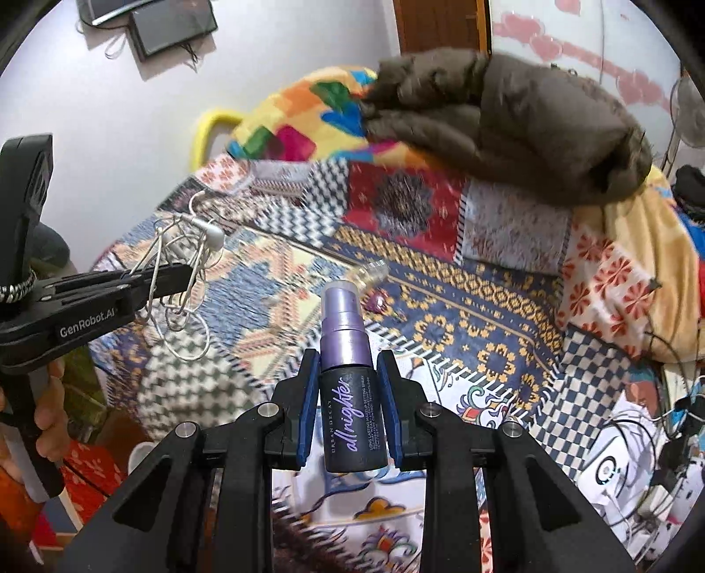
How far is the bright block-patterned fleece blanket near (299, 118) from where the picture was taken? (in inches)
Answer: 22.8 in.
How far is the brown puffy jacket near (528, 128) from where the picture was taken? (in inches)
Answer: 7.5 in.
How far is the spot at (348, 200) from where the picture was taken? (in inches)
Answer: 18.2 in.
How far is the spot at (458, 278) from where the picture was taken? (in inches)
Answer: 11.5 in.
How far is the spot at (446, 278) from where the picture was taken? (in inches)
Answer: 11.7 in.
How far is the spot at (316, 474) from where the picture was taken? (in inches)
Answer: 7.9 in.
